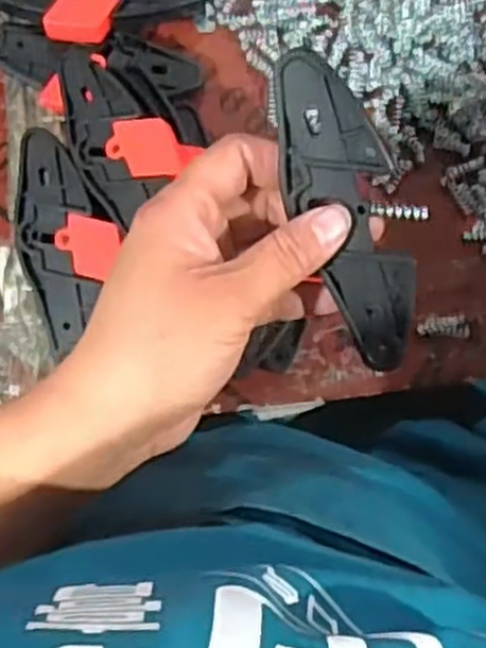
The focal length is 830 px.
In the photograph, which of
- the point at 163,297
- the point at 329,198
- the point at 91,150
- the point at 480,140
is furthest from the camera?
the point at 480,140

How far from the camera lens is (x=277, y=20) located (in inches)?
18.95

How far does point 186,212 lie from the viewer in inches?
11.85

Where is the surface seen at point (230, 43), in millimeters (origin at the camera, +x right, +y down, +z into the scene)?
(-7, -165, 485)

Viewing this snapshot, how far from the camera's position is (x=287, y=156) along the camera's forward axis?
1.006 ft

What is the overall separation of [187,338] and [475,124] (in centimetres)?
27.5

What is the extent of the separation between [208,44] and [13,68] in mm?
113

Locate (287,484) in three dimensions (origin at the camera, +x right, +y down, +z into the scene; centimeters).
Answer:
(2.0, 7.1, 36.9)

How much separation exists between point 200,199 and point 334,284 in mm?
64

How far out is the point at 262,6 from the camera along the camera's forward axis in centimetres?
48.4

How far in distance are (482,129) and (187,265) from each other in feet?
0.847

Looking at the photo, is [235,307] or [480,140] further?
[480,140]

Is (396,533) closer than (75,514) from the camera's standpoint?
No

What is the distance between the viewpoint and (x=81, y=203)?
42.9cm

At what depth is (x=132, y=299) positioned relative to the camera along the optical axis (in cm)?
29.0

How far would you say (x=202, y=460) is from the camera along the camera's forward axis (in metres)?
0.381

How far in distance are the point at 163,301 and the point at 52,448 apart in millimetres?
63

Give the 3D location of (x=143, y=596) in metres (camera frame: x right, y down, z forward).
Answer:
(-0.024, 0.066, 0.203)

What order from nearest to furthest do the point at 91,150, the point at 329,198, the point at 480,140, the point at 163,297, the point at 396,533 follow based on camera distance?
the point at 163,297, the point at 329,198, the point at 396,533, the point at 91,150, the point at 480,140

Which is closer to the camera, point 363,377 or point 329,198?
point 329,198

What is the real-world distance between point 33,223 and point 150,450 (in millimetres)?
171

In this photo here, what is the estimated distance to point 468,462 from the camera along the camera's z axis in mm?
470

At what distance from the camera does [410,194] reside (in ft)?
1.580
